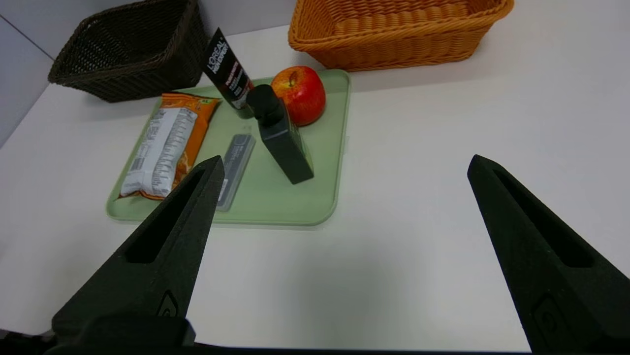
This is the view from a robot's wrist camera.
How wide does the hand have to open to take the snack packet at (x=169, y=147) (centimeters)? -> 8.1 cm
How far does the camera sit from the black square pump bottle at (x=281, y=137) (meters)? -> 0.351 m
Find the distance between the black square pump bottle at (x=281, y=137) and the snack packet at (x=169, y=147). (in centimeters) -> 21.7 cm
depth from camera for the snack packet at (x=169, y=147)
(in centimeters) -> 47.2 cm
